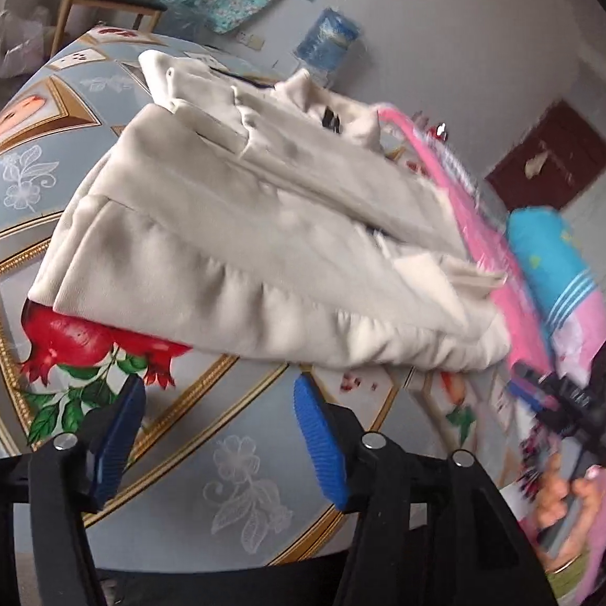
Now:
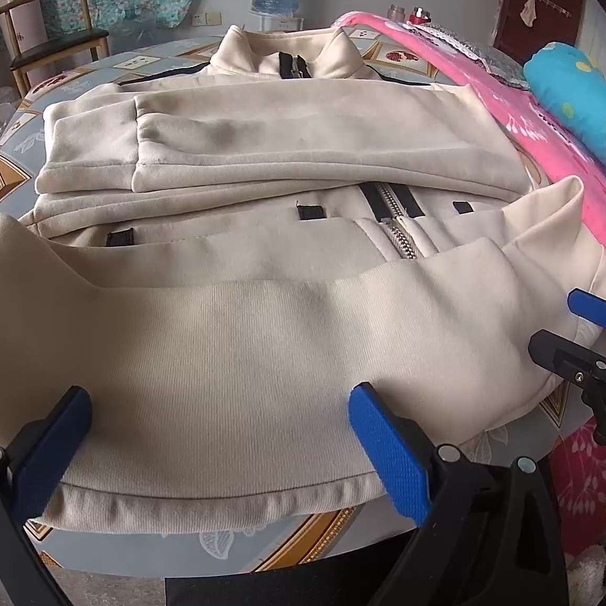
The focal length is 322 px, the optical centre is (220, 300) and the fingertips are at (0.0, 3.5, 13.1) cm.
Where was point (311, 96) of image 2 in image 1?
[343, 150]
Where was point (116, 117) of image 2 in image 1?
[221, 95]
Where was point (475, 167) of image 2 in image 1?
[435, 244]
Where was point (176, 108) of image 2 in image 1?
[260, 112]
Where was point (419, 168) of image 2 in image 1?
[404, 231]
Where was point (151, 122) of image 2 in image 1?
[252, 115]
